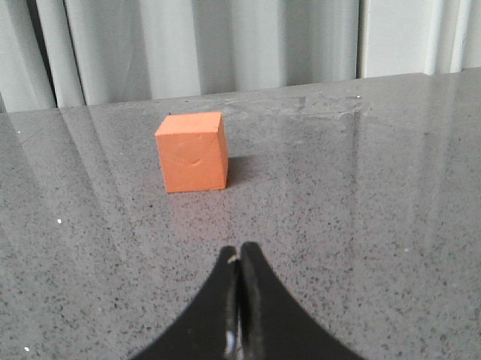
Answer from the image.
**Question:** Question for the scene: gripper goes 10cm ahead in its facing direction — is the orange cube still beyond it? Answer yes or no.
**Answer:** Yes.

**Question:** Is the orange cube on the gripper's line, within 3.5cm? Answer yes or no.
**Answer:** No.

